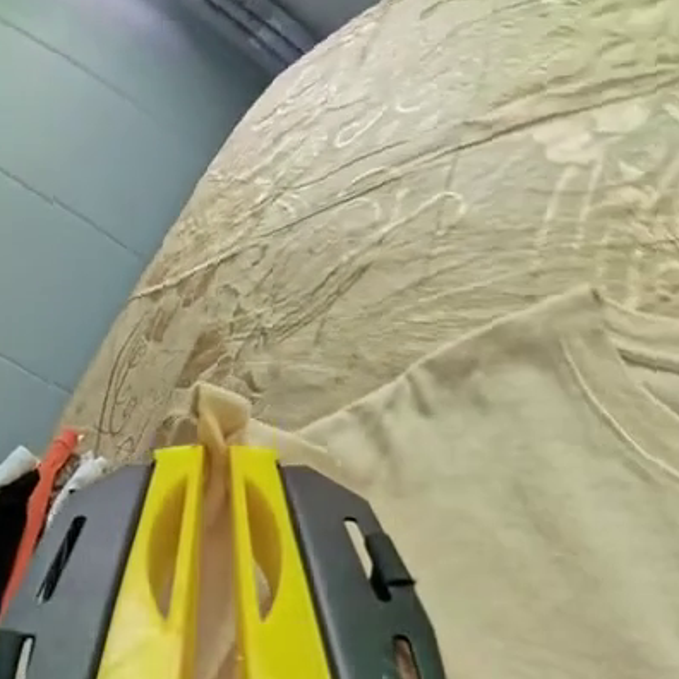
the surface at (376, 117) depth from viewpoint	81.9 cm.
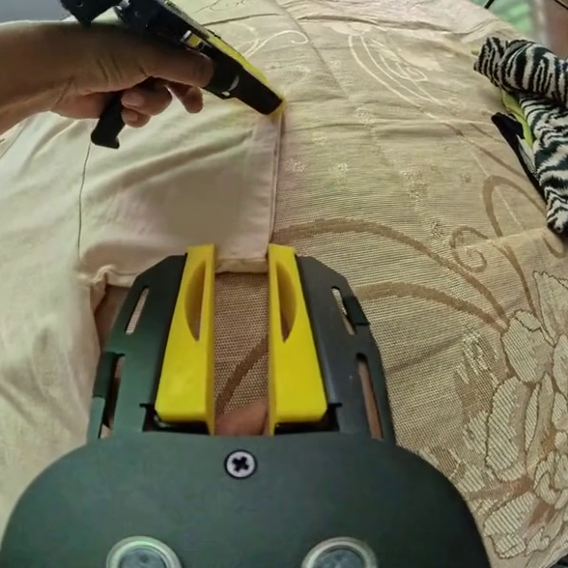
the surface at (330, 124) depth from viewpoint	26.2 cm.
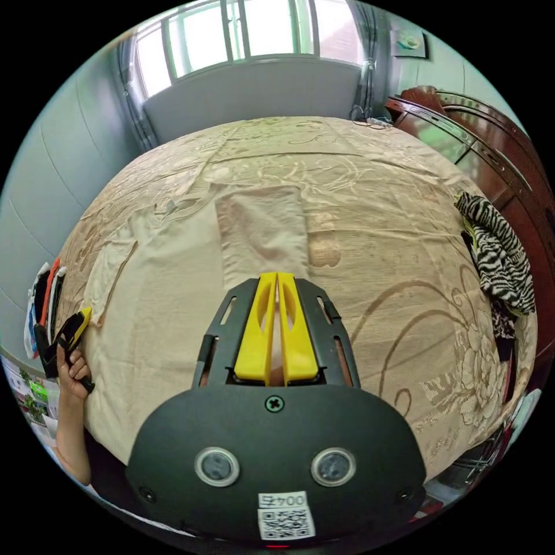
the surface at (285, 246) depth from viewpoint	27.7 cm.
